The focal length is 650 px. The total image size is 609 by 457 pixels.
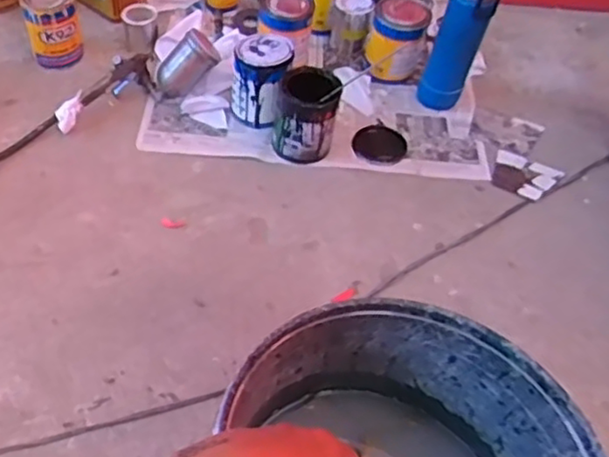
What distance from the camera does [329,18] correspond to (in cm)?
134.8

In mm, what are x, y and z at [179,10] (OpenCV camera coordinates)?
(-273, -471, 1399)

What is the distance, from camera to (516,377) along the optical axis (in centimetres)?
61.3

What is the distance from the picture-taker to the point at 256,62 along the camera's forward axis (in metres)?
1.13

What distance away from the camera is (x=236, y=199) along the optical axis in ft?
3.64

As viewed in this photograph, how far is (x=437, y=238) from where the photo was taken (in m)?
1.11

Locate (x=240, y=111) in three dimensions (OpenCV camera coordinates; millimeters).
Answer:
(-122, -217, 1214)

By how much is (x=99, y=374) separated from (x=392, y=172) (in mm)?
620

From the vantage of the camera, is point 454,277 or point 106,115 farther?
point 106,115

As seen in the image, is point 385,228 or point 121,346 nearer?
point 121,346

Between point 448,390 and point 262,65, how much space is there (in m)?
0.66

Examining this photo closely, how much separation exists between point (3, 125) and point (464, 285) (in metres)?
0.86

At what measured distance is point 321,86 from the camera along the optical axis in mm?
1180

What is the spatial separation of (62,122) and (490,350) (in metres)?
0.86

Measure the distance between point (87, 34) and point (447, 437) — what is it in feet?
3.73

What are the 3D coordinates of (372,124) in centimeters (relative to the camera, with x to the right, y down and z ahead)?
(11.9, -19.3, 126.8)

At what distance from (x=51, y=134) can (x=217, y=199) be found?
345 mm

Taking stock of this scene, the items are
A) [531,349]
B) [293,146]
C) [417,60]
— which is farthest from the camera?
[417,60]

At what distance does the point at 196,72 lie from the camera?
1.20 metres

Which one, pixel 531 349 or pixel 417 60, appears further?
pixel 417 60

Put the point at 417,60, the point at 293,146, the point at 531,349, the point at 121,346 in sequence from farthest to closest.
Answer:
the point at 417,60 > the point at 293,146 > the point at 531,349 > the point at 121,346

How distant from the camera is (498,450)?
668 mm

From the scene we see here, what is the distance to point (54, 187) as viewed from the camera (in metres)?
1.08
